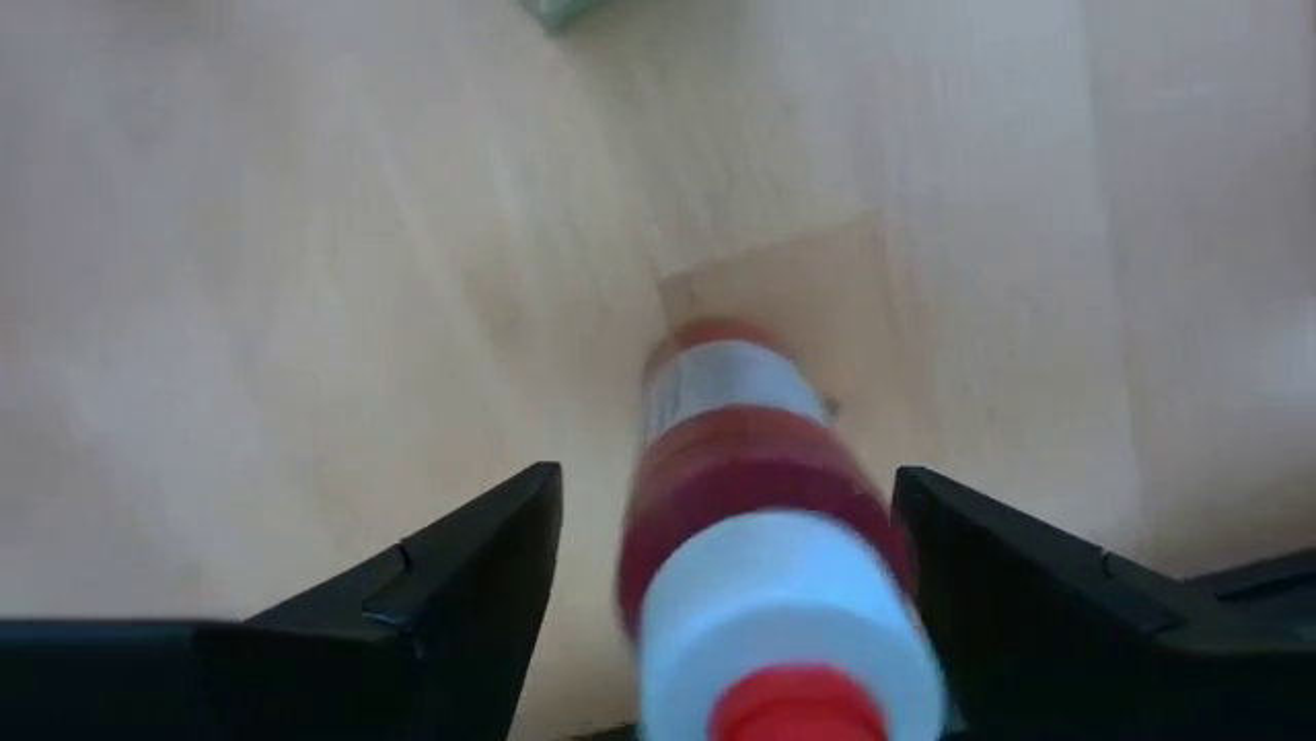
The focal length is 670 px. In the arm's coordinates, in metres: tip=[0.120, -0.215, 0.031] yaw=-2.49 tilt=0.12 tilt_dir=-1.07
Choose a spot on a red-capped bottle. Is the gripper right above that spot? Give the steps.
Red-capped bottle: at (765, 550)
Going straight down, the gripper lands at: (705, 417)
Gap right in the image ≈ -0.002 m
Gap up in the image ≈ 0.014 m, ignoring height (the point only appears below the landing spot because of the viewpoint)
Image right, in the arm's axes = (cos(yaw), sin(yaw)) = (cos(-2.49), sin(-2.49)) = (-0.795, -0.606)
Image up, in the arm's axes = (-sin(yaw), cos(yaw)) = (0.606, -0.795)
Move = gap right * image right + gap up * image up = -0.002 * (-0.795, -0.606) + 0.014 * (0.606, -0.795) = (0.010, -0.010) m
Target = tip + move = (0.120, -0.215) + (0.010, -0.010) = (0.130, -0.225) m
Length of the move = sqrt(0.010^2 + (-0.010)^2) = 0.014 m
Lined up (within 0.02 m)? 0.014 < 0.02, so yes
